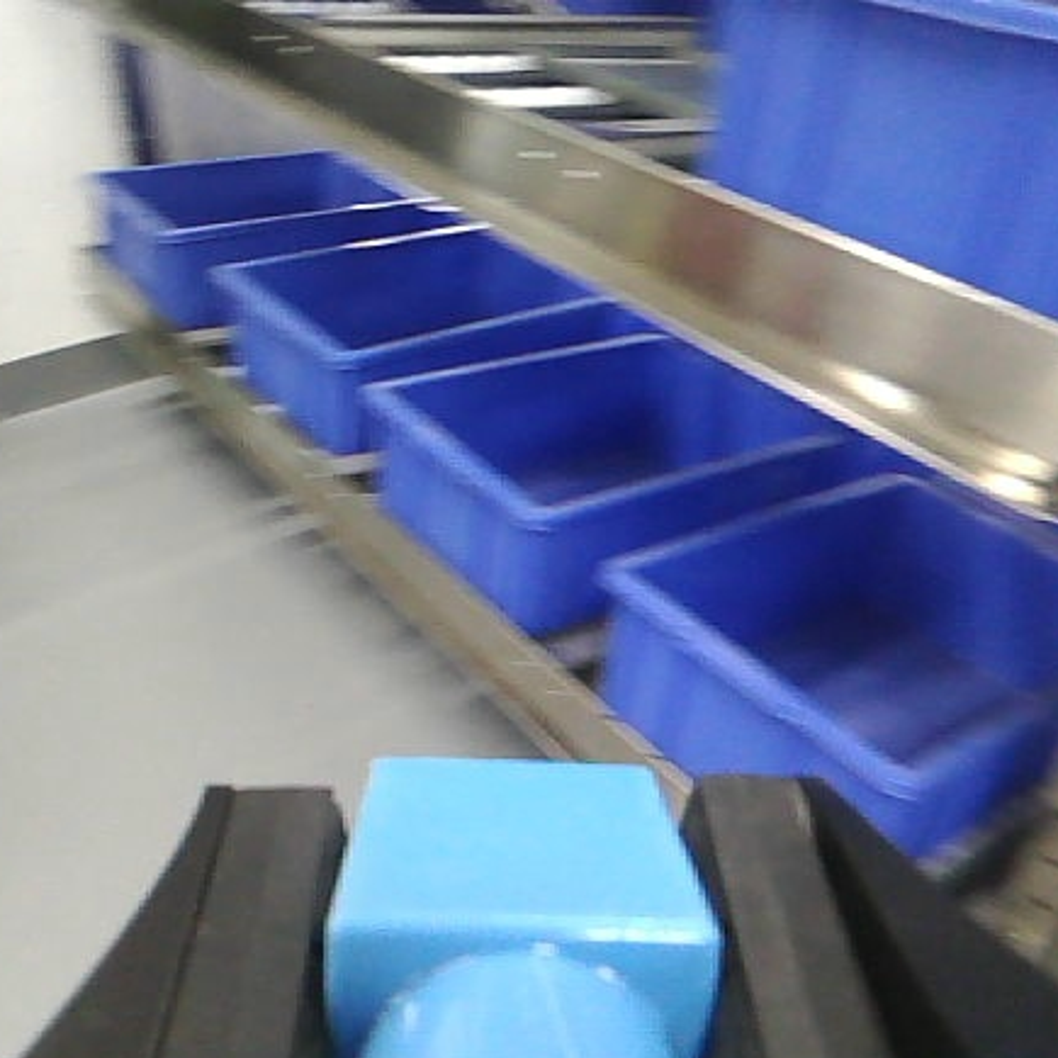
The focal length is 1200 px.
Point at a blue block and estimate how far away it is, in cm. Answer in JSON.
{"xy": [473, 857], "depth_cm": 10.4}
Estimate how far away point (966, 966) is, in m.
0.084
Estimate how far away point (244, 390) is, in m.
1.755
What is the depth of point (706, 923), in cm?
9.7
